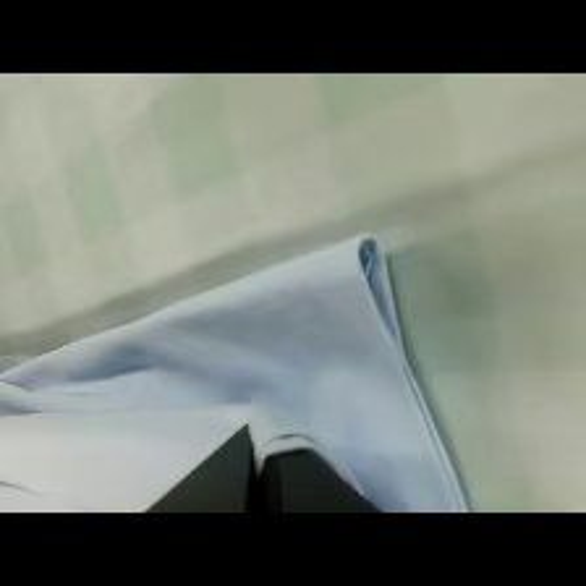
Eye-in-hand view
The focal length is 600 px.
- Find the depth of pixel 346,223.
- Looks like 192 mm.
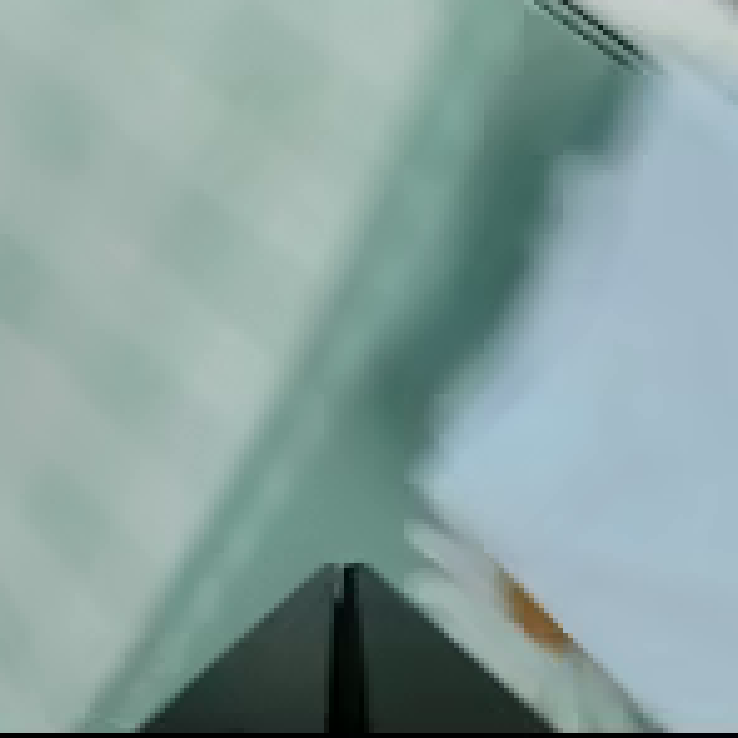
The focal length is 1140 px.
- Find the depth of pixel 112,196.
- Looks like 512 mm.
